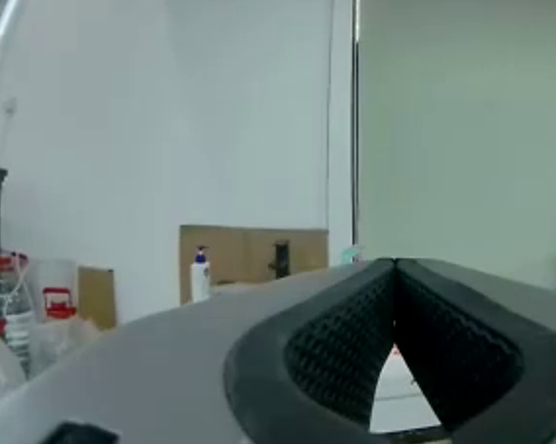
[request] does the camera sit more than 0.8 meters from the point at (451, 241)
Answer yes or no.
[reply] yes
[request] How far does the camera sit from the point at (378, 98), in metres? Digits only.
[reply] 1.25
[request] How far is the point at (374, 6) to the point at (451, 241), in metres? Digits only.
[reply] 1.28
